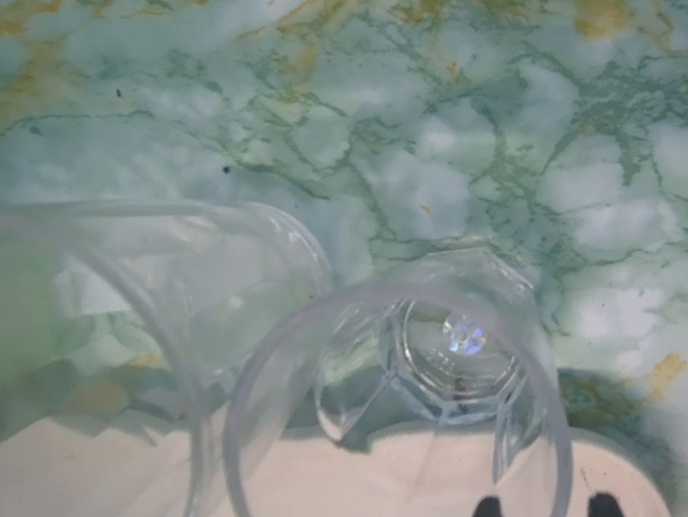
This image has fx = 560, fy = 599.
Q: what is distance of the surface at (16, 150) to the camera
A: around 212 mm
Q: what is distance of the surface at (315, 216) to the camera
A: around 181 mm
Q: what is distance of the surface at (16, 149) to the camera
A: around 212 mm
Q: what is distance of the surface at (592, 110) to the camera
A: around 143 mm
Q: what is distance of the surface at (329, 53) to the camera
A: around 168 mm
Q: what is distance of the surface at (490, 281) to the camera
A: around 164 mm
